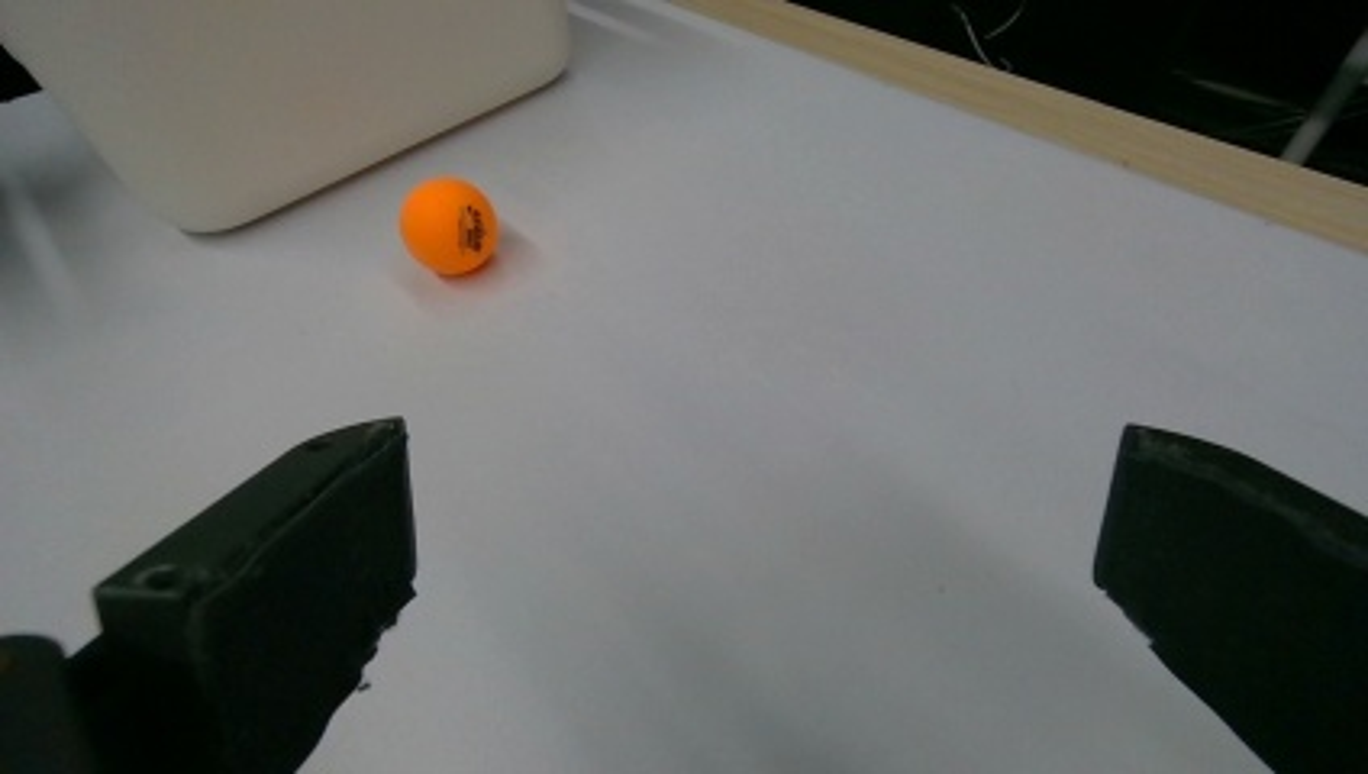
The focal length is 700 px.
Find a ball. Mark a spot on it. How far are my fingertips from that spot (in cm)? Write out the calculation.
Where the fingertips would meet: pixel (738, 427), depth ~ 11.2 cm
Ball: pixel (450, 224), depth ~ 28.5 cm
Forward = object depth - fingertip depth = 28.5 - 11.2 = 17.3 cm
Right of the fingertips ~ -10.4 cm
Down from the fingertips ~ -7.3 cm
Total distance = sqrt(forward**2 + right**2 + down**2) = sqrt(17.3**2 + (-10.4)**2 + (-7.3)**2) = 21.5 cm
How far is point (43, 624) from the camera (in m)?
0.21
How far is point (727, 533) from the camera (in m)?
0.22
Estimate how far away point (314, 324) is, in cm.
29.5
